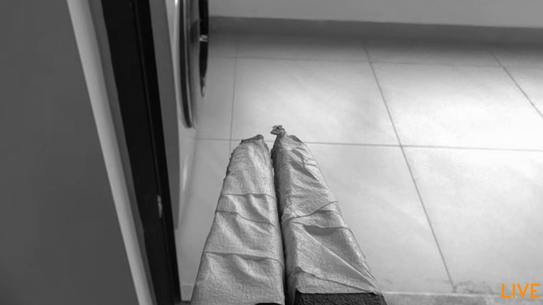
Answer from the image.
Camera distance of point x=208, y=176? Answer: 1.38m
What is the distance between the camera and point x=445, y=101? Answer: 1.75m
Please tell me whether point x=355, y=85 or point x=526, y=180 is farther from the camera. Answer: Point x=355, y=85
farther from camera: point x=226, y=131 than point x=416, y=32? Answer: Nope
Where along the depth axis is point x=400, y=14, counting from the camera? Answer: 2.07m
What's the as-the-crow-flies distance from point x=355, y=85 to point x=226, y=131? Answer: 0.57m
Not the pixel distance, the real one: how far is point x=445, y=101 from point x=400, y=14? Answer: 0.53m
